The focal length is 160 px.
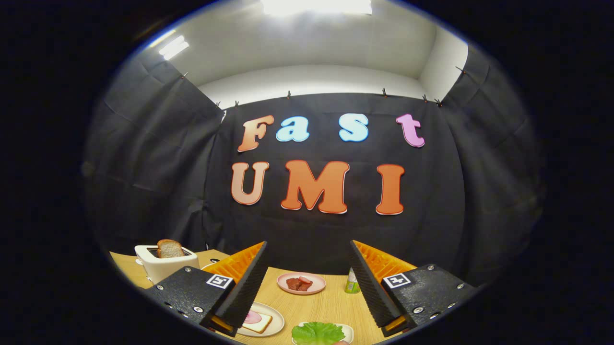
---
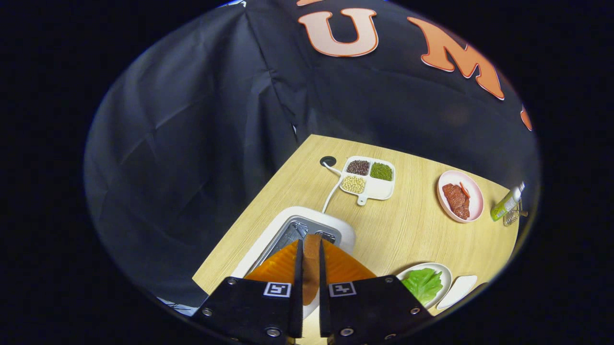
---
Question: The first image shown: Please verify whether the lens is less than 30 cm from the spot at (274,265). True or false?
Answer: False.

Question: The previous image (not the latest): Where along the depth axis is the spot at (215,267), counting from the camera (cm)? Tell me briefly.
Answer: I'd say 7.7 cm.

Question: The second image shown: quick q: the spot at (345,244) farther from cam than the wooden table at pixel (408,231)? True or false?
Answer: False.

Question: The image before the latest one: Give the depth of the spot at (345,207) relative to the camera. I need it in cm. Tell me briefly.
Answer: The spot at (345,207) sits about 78.7 cm away.

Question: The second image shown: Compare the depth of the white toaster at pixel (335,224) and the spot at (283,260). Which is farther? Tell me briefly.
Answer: It's the white toaster at pixel (335,224).

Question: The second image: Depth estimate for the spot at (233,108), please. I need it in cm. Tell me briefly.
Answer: Estimated at 63.7 cm.

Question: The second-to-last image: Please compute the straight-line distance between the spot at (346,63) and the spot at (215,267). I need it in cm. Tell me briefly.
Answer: approx 297.1 cm

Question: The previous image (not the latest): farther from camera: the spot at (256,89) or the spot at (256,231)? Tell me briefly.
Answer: The spot at (256,89) is deeper.

